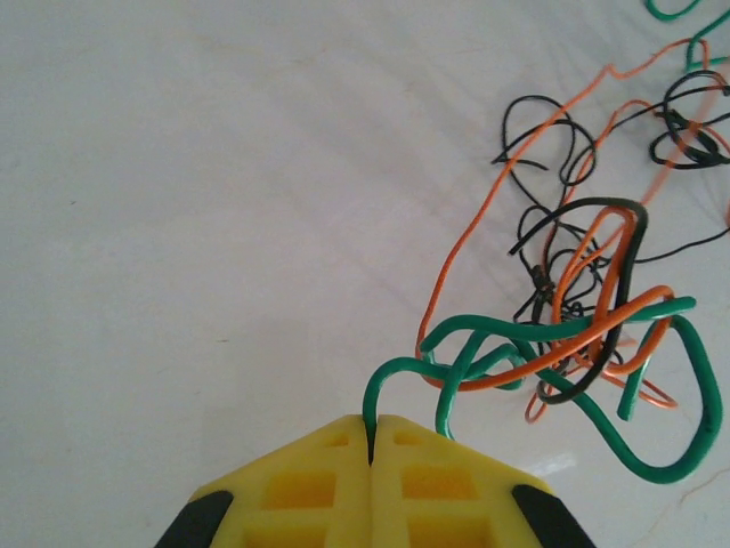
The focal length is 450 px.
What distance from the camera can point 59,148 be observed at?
6.87 inches

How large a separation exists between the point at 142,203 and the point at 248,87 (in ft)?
0.22

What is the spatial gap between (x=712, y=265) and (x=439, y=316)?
15.5 centimetres

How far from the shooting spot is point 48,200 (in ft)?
0.56

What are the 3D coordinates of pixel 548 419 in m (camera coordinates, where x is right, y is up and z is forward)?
(0.082, -0.065, 0.199)

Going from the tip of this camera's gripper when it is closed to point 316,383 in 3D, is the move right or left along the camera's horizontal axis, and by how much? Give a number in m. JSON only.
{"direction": "left", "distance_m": 0.021}

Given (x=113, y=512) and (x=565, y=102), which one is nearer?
(x=113, y=512)

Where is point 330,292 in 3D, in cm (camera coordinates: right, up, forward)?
(-1.5, -0.8, 18.8)

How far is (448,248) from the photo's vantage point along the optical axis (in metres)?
0.20

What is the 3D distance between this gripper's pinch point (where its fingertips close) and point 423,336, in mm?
102

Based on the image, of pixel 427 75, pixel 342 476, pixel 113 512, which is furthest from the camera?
pixel 427 75

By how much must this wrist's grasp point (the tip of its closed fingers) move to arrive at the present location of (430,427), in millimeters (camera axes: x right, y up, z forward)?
(26, -30, 94)

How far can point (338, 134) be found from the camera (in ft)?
0.66

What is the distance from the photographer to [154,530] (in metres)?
0.16

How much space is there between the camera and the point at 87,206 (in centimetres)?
17.3

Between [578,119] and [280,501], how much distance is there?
0.23m

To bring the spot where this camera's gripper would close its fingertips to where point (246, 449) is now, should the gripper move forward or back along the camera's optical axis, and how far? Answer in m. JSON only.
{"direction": "forward", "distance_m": 0.078}

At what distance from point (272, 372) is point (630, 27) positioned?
26.2cm

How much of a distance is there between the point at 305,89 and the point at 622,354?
19.2 cm

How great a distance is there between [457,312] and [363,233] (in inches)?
2.13

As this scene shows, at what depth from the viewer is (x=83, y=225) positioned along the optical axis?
0.17m

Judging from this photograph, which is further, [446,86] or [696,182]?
[696,182]

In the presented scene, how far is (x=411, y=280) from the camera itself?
19.6cm

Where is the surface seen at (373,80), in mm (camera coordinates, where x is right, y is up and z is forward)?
(4, 89, 207)

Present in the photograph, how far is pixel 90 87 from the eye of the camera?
0.593 ft

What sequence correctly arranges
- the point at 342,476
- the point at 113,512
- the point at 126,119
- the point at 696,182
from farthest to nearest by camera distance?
the point at 696,182 → the point at 126,119 → the point at 113,512 → the point at 342,476

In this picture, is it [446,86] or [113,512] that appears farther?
[446,86]
